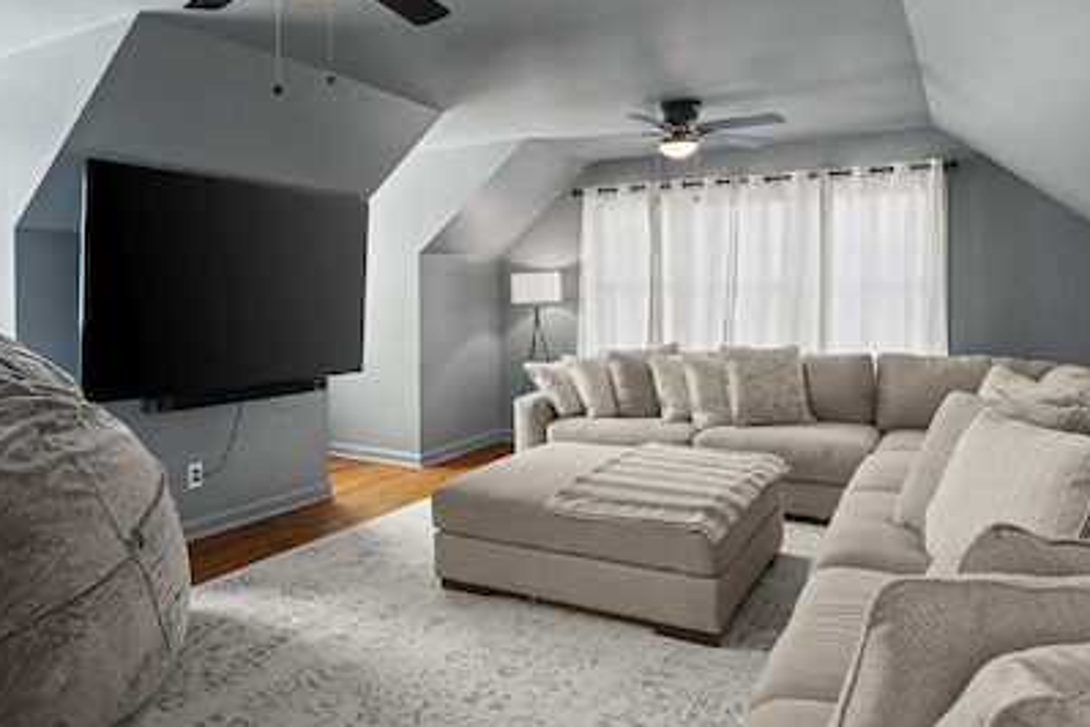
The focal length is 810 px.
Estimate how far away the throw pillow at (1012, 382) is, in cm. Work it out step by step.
Endpoints: (980, 385), (1040, 385)
True span ≈ 29.3 cm
Apparent span = 1040 - 980 = 60 px
Distance = focal length × true span / apparent span = 810 × 29.3 / 60 = 395.6 cm
